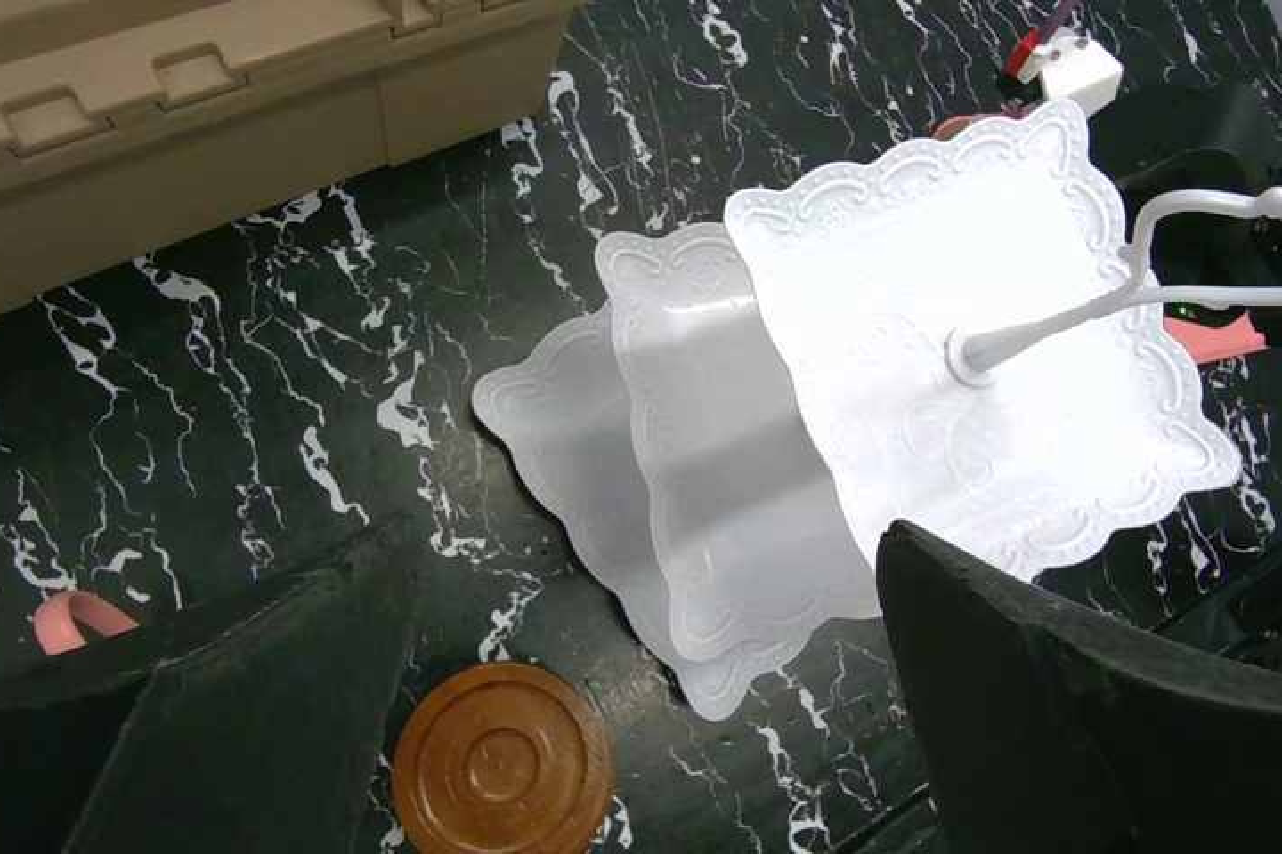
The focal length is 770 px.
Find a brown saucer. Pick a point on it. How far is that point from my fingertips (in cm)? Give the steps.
Where the fingertips would meet: pixel (646, 526), depth ≈ 14.9 cm
Brown saucer: pixel (503, 769), depth ≈ 40.8 cm
Ahead = object depth - fingertip depth = 40.8 - 14.9 = 25.9 cm
Right of the fingertips ≈ -8.1 cm
Down from the fingertips ≈ 16.1 cm
Distance = √(ahead² + right² + down²) = √(25.9² + (-8.1)² + 16.1²) = 31.6 cm
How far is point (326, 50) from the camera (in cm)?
29.2
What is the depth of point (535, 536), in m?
0.462
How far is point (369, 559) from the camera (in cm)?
12.2
